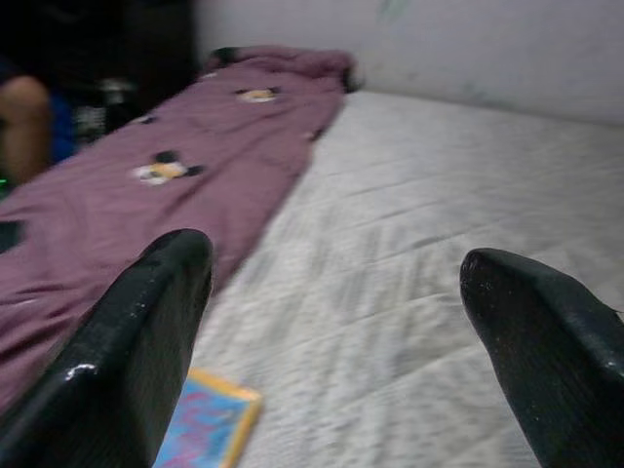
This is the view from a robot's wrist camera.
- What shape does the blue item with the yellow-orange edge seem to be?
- It looks rectangular, with a flat face and straight edges.
- Out of the surface at [339, 71] and the surface at [339, 440], which one is the farther away?
- the surface at [339, 71]
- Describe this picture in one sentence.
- Two dark gripper fingers reach over a pale grey quilted surface, with a crumpled purple cloth on the left and a blue item with a yellow-orange border near the bottom.
- Give me the difference in range between the surface at [302, 259] and the colourful book at pixel [210, 429], the first being farther.
- 24 centimetres
- Looking at this photo, what's the depth of the surface at [379, 155]?
- 94 centimetres
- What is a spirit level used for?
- Checking whether a surface is level
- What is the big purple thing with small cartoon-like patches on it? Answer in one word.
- Blanket
